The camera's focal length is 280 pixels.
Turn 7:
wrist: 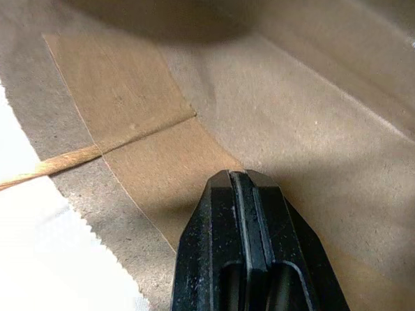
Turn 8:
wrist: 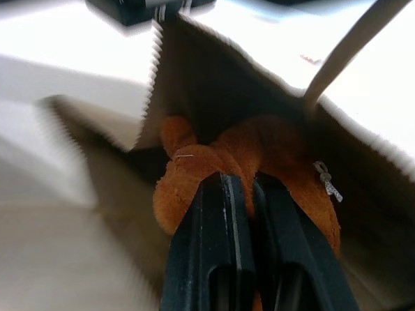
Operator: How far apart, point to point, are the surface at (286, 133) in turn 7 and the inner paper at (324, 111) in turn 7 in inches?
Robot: As the crow flies, the surface at (286, 133) in turn 7 to the inner paper at (324, 111) in turn 7 is 0.8 inches.
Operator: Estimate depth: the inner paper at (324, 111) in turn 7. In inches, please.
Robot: Along the camera's viewing axis, the inner paper at (324, 111) in turn 7 is 4.8 inches out.
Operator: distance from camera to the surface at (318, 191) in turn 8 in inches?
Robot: The surface at (318, 191) in turn 8 is at a depth of 3.9 inches.
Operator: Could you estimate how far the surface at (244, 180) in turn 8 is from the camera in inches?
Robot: Looking through the camera, the surface at (244, 180) in turn 8 is about 3.7 inches away.
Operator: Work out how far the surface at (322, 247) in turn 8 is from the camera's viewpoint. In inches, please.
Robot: The z-distance from the camera to the surface at (322, 247) in turn 8 is 2.5 inches.
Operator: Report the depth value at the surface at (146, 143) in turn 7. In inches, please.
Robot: The z-distance from the camera to the surface at (146, 143) in turn 7 is 4.1 inches.
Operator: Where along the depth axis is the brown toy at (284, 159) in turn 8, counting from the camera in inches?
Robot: The estimated depth of the brown toy at (284, 159) in turn 8 from the camera is 4.1 inches.
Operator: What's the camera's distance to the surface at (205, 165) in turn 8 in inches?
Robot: The camera is separated from the surface at (205, 165) in turn 8 by 4.0 inches.
